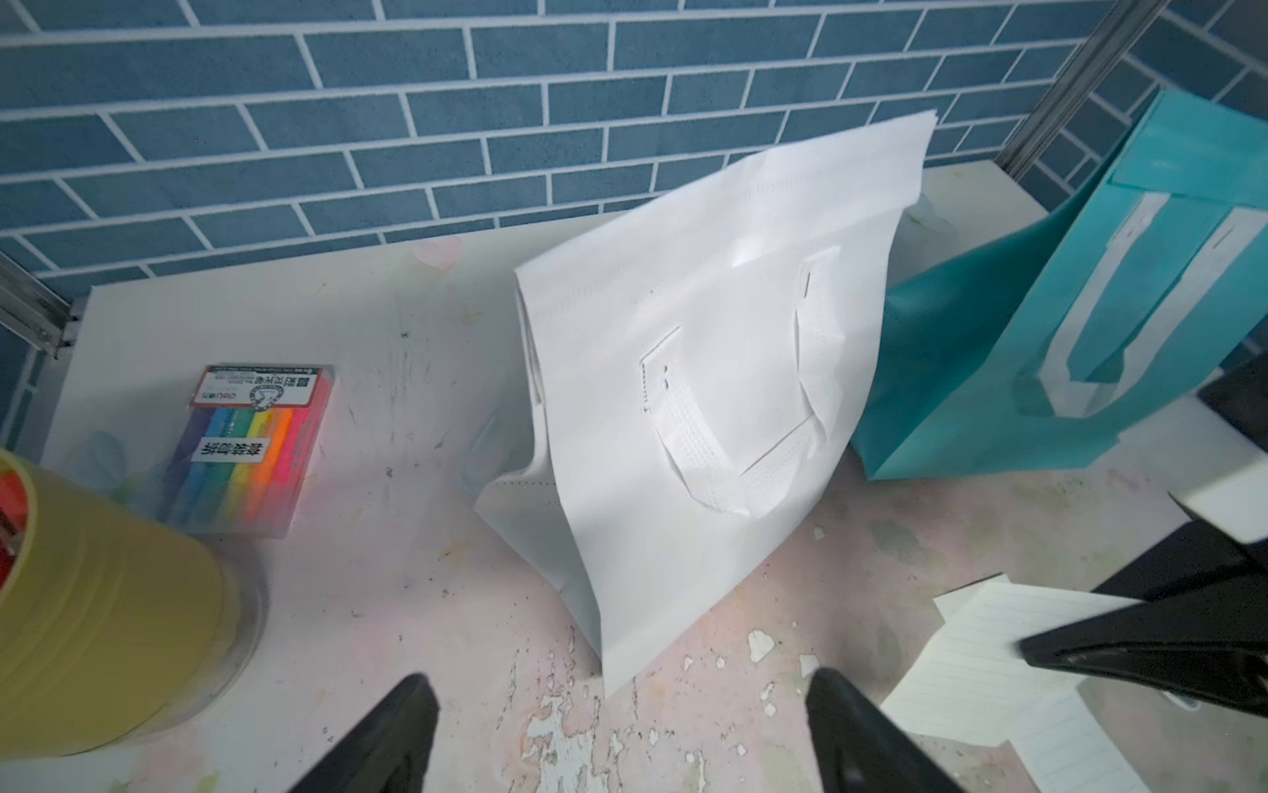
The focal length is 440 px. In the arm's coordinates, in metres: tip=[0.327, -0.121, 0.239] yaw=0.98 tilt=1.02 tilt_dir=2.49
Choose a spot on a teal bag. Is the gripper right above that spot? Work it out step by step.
Teal bag: at (1063, 328)
Where the gripper would land: (588, 704)
Gap right in the picture: about 0.297 m
Gap up in the picture: about 0.192 m
Picture right, in the arm's axes = (cos(yaw), sin(yaw)) = (cos(0.98), sin(0.98)) = (0.557, 0.830)
Picture up, in the arm's axes = (-sin(yaw), cos(yaw)) = (-0.830, 0.557)
Move = gap right * picture right + gap up * picture up = 0.297 * (0.557, 0.830) + 0.192 * (-0.830, 0.557) = (0.006, 0.353) m
Goal = tip + move = (0.327, -0.121) + (0.006, 0.353) = (0.333, 0.232) m
Length of the move = sqrt(0.006^2 + 0.353^2) = 0.353 m
Lined up (within 0.02 m)? 0.353 >= 0.02, so no
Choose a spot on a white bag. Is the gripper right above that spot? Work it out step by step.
White bag: at (702, 315)
Where the gripper would land: (588, 704)
Gap right in the picture: about 0.037 m
Gap up in the picture: about 0.126 m
Picture right, in the arm's axes = (cos(yaw), sin(yaw)) = (cos(0.98), sin(0.98)) = (0.557, 0.830)
Picture up, in the arm's axes = (-sin(yaw), cos(yaw)) = (-0.830, 0.557)
Move = gap right * picture right + gap up * picture up = 0.037 * (0.557, 0.830) + 0.126 * (-0.830, 0.557) = (-0.084, 0.101) m
Goal = tip + move = (0.327, -0.121) + (-0.084, 0.101) = (0.243, -0.020) m
Length of the move = sqrt((-0.084)^2 + 0.101^2) = 0.131 m
Lined up (within 0.02 m)? 0.131 >= 0.02, so no
